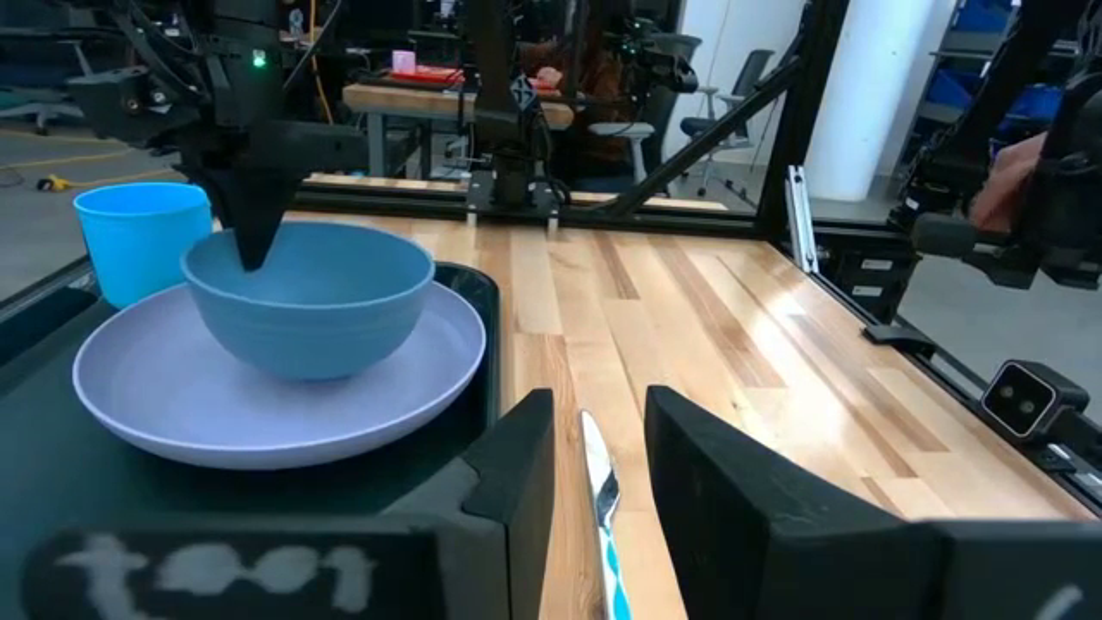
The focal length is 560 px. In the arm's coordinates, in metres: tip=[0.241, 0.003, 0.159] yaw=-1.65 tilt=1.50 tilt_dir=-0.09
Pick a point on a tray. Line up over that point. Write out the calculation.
Tray: pixel (78, 481)
Spot straight below the gripper: below the picture
Gap right in the picture ≈ -0.247 m
Gap up in the picture ≈ 0.136 m
Picture right, in the arm's axes = (cos(yaw), sin(yaw)) = (cos(-1.65), sin(-1.65)) = (-0.079, -0.997)
Picture up, in the arm's axes = (-sin(yaw), cos(yaw)) = (0.997, -0.079)
Move = gap right · picture right + gap up · picture up = -0.247 · (-0.079, -0.997) + 0.136 · (0.997, -0.079) = (0.155, 0.236) m
Goal = tip + move = (0.241, 0.003) + (0.155, 0.236) = (0.396, 0.239) m
Length of the move = √(0.155² + 0.236²) = 0.282 m
Lined up already (within 0.02 m)? 0.282 ≥ 0.02, so no
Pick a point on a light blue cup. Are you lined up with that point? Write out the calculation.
Light blue cup: pixel (147, 221)
Spot straight below the gripper: below the picture
Gap right in the picture ≈ -0.302 m
Gap up in the picture ≈ 0.301 m
Picture right, in the arm's axes = (cos(yaw), sin(yaw)) = (cos(-1.65), sin(-1.65)) = (-0.079, -0.997)
Picture up, in the arm's axes = (-sin(yaw), cos(yaw)) = (0.997, -0.079)
Move = gap right · picture right + gap up · picture up = -0.302 · (-0.079, -0.997) + 0.301 · (0.997, -0.079) = (0.324, 0.277) m
Goal = tip + move = (0.241, 0.003) + (0.324, 0.277) = (0.565, 0.280) m
Length of the move = √(0.324² + 0.277²) = 0.426 m
Lined up (within 0.02 m)? 0.426 ≥ 0.02, so no
